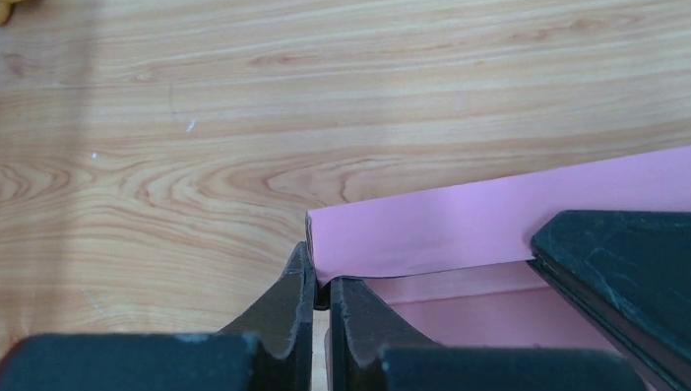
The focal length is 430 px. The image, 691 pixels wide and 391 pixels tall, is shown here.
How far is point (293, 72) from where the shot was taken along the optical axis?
0.23 m

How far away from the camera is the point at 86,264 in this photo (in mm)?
230

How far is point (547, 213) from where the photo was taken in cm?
10.9

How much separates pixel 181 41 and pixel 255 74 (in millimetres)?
55

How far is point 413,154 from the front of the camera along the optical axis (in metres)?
0.20

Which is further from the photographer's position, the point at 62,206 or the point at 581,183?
the point at 62,206

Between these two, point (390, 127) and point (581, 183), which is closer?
point (581, 183)

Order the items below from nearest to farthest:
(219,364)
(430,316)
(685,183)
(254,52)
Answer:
(219,364) < (685,183) < (430,316) < (254,52)

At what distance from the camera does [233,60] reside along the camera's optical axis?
237 millimetres

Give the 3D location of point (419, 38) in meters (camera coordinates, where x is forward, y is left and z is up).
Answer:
(0.217, -0.037, 0.079)

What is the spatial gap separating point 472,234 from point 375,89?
4.87 inches

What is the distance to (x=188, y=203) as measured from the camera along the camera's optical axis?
0.22 metres

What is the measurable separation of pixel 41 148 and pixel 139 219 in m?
0.09

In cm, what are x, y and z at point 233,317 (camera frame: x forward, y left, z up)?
(20.7, 5.5, -6.0)

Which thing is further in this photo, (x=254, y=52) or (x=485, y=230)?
(x=254, y=52)

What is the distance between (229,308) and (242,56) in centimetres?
13.7

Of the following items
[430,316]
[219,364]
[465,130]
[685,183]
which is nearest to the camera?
[219,364]

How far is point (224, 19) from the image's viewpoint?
9.60 inches

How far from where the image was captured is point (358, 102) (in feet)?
0.71

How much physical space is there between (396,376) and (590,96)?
0.20m

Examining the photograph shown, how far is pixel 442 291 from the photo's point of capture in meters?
0.18

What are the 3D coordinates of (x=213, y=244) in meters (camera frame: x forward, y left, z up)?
(0.217, 0.069, -0.025)

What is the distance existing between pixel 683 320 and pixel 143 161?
9.43 inches
